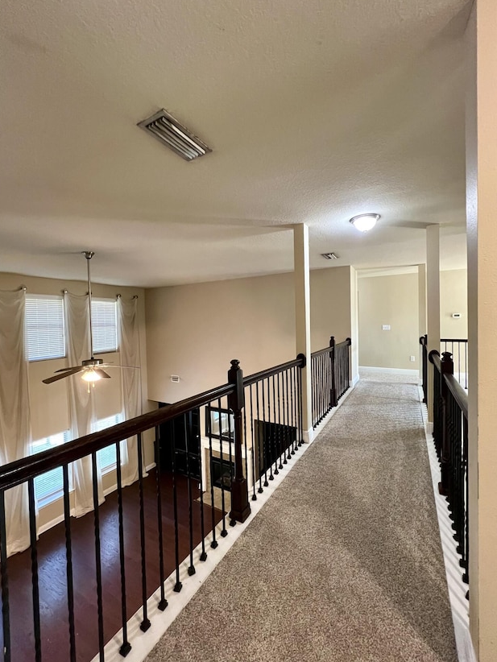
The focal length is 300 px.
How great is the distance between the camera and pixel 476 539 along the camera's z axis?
1.05 m

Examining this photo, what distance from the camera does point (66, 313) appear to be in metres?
6.20

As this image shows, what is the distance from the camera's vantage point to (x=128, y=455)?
294 inches

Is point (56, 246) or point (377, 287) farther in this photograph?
point (377, 287)

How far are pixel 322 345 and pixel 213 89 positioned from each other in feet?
17.9

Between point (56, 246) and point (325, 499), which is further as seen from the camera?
point (56, 246)

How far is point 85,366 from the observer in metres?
3.95

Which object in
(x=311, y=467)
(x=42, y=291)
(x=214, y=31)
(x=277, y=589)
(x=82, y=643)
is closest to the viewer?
(x=214, y=31)

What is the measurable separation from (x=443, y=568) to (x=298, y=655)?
91 centimetres

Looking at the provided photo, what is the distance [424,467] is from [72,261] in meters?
5.23

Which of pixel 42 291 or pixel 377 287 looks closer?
pixel 42 291

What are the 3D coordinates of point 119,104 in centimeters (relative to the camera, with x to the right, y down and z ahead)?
(-60, -106, 135)

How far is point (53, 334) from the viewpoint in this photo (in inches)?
240

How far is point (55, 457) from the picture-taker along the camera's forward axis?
3.24 ft

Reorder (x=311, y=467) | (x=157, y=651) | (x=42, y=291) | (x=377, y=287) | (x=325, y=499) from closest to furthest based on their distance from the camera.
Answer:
1. (x=157, y=651)
2. (x=325, y=499)
3. (x=311, y=467)
4. (x=42, y=291)
5. (x=377, y=287)

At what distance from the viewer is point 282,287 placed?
643cm

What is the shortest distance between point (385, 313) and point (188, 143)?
7121 millimetres

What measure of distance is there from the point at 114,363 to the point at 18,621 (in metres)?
4.58

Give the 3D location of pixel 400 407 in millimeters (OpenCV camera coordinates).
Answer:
(2199, 1105, 4326)

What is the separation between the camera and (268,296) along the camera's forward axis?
660 cm

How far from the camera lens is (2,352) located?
5156 millimetres

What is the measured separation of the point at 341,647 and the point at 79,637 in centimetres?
374

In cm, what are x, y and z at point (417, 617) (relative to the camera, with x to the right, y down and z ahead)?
(76, 128, 136)
